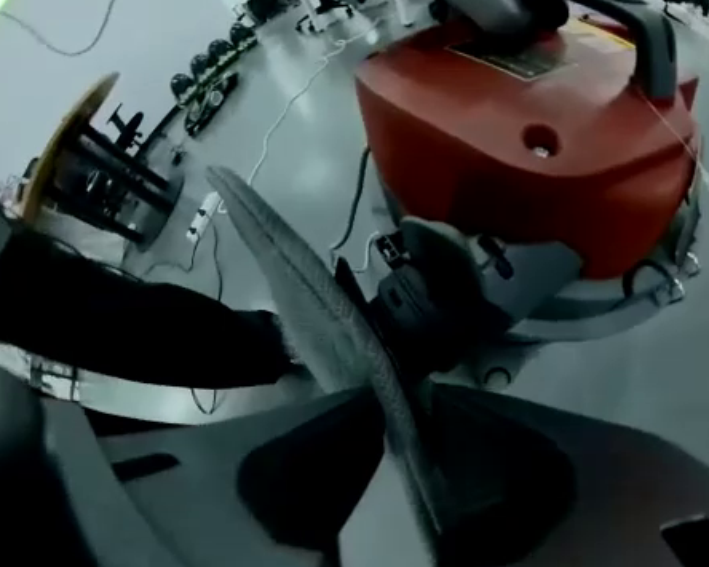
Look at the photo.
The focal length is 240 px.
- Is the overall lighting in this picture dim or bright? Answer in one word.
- Dim
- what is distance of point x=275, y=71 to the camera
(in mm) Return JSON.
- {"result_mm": 1434}
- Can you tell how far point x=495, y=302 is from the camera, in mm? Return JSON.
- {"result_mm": 85}
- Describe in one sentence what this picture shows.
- A wide-angle wrist or gripper camera view shows dark gripper jaws around a grey fabric-like piece in front of a large red machine, with cables, a power strip and a round-topped wooden piece on a pale floor behind.
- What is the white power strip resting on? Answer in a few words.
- The pale floor
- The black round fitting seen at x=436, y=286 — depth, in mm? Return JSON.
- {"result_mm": 96}
